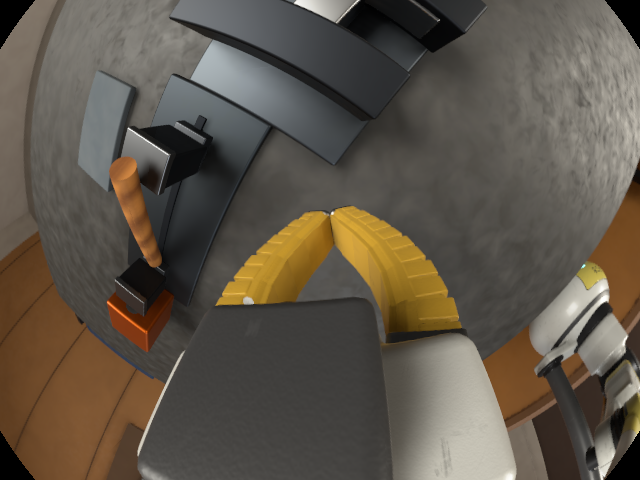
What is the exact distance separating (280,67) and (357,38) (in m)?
0.077

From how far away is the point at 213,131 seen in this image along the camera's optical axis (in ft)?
0.708

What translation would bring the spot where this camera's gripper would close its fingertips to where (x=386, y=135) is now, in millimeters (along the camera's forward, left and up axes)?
(48, -62, 102)

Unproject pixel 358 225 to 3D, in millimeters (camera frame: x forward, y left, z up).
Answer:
(129, -22, 8)

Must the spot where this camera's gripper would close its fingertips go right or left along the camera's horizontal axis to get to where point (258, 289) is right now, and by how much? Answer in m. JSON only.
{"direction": "left", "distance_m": 0.036}

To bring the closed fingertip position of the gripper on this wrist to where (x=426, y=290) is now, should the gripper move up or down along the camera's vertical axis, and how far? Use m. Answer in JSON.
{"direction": "down", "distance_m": 0.028}

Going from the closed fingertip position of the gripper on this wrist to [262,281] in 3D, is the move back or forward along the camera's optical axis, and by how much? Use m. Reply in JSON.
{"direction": "back", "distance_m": 0.071}

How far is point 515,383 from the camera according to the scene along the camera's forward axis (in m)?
0.851

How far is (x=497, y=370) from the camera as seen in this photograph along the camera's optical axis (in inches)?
40.82

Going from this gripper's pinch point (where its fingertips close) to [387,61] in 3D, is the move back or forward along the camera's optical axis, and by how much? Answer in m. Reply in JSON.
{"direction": "back", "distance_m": 0.057}

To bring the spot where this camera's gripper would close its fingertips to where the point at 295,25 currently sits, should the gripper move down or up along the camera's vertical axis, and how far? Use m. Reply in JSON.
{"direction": "up", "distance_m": 0.135}

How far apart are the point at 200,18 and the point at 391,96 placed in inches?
6.37

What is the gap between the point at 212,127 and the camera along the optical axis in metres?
0.213

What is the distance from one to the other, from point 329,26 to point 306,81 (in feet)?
0.188

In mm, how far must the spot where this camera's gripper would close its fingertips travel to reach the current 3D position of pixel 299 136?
106

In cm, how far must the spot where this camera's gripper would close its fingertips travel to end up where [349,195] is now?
9.7

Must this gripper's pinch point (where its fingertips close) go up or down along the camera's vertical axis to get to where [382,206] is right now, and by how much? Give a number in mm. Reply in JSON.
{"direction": "up", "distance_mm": 30}

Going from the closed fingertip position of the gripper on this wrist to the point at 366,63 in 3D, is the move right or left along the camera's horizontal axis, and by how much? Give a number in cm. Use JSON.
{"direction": "right", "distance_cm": 2.2}

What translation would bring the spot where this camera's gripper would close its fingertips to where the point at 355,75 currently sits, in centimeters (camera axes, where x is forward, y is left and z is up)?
(-4.9, -1.4, 9.9)

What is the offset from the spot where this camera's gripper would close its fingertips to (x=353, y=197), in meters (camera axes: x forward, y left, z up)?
(0.086, -0.029, 0.039)
